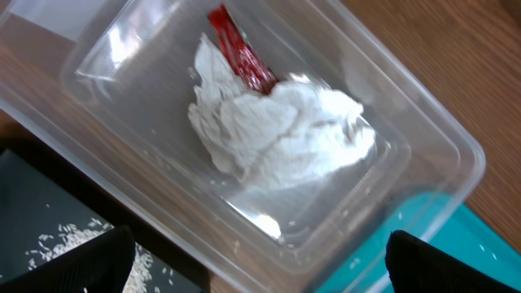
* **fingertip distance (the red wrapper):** 165mm
